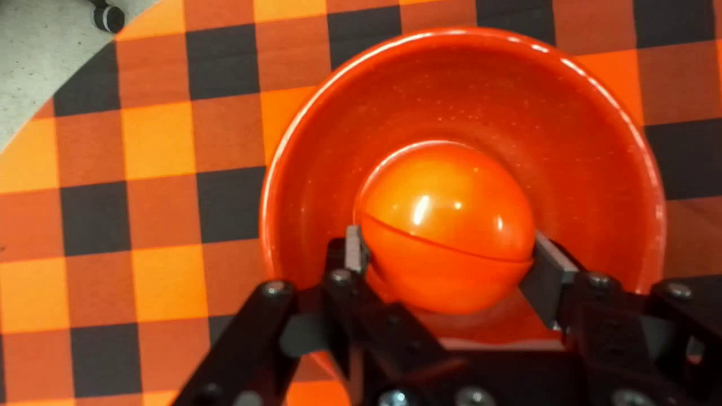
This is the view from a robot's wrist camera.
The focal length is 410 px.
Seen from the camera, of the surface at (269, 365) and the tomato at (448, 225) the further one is the tomato at (448, 225).
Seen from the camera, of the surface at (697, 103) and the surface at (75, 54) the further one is the surface at (75, 54).
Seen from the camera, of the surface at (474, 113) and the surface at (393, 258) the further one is the surface at (474, 113).
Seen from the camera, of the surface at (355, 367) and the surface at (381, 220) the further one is the surface at (381, 220).
